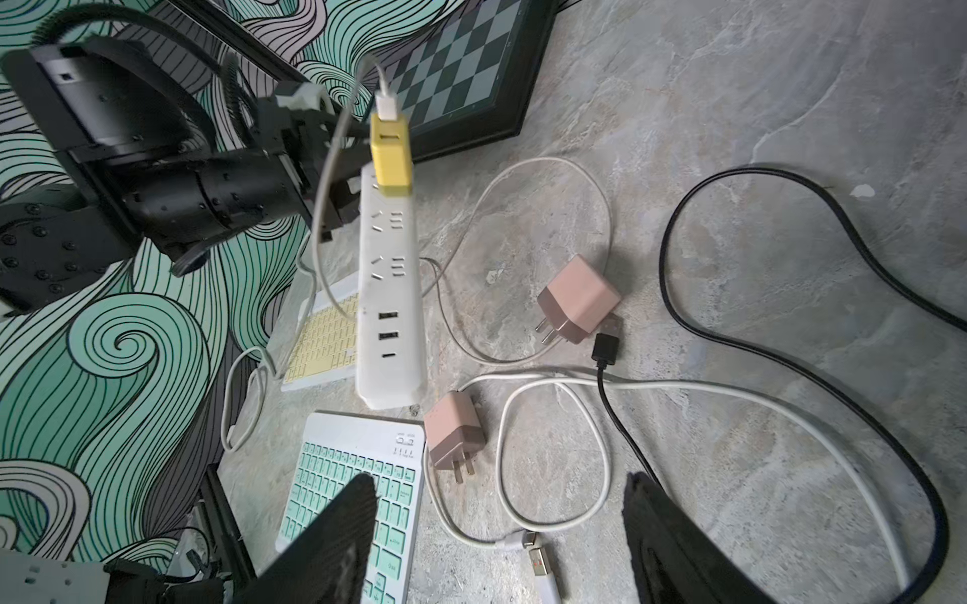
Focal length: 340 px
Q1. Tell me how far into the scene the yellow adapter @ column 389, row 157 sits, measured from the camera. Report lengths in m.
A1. 0.238 meters

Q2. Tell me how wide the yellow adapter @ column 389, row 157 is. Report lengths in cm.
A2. 2.7 centimeters

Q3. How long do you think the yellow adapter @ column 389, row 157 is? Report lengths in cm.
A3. 5.7 centimeters

